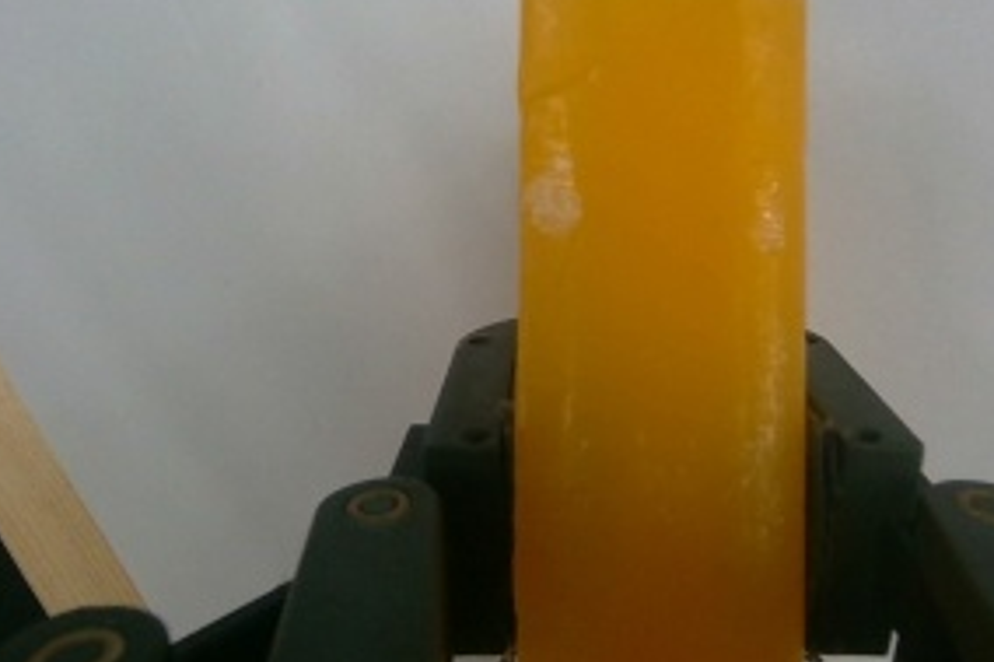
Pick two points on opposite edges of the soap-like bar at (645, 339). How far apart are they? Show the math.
Real size ≈ 3.0 cm
Edges: (519, 339), (803, 339)
Size in the image = 803 - 519 = 284 px
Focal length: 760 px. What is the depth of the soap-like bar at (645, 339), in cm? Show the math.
Depth = focal length * real size / size in the image = 760 * 3.0 / 284 = 8.0 cm
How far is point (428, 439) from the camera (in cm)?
7.8
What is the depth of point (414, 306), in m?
0.15
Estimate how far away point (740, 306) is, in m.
0.08
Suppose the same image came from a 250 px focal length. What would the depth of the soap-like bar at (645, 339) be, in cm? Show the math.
Depth = focal length * real size / size in the image = 250 * 3.0 / 284 = 2.6 cm
